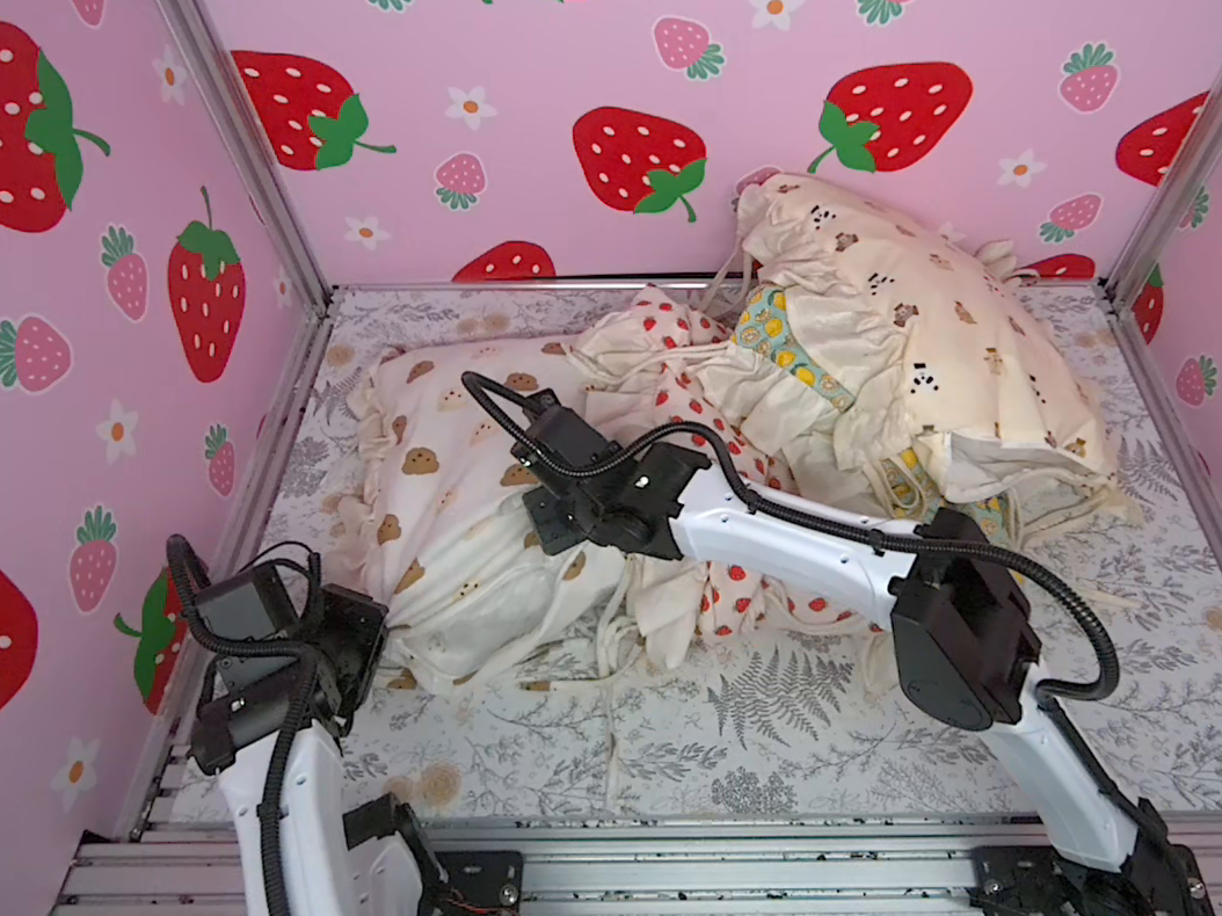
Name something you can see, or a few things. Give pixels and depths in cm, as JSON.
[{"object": "beige animal print pillow", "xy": [948, 356], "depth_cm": 87.2}]
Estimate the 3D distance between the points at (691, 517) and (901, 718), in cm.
40.5
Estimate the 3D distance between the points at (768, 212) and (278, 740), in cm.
79.4
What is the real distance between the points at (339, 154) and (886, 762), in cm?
96.7
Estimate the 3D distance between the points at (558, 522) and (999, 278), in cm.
76.8
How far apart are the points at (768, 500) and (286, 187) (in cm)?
85.5
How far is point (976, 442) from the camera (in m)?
0.851
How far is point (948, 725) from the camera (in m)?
0.578
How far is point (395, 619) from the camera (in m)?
0.821
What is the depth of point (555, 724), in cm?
85.7
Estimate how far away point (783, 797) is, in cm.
81.3
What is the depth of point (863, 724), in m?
0.854
